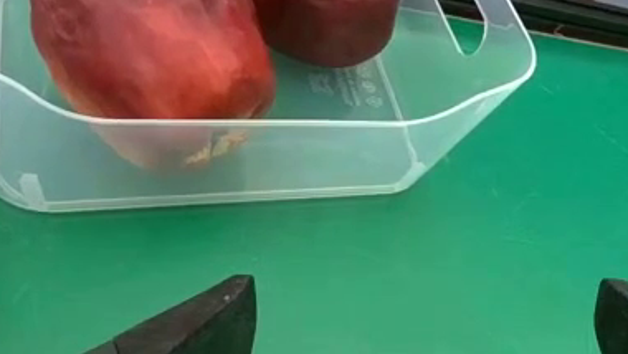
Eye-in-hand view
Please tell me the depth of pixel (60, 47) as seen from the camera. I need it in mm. 177mm
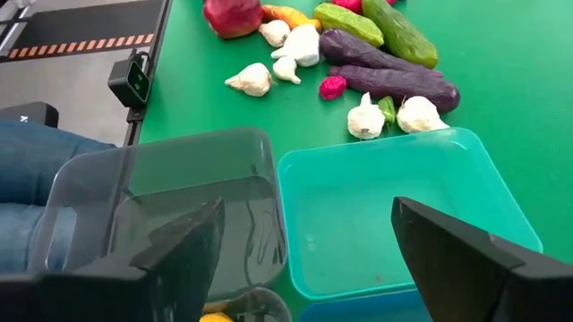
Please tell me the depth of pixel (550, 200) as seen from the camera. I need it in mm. 291mm
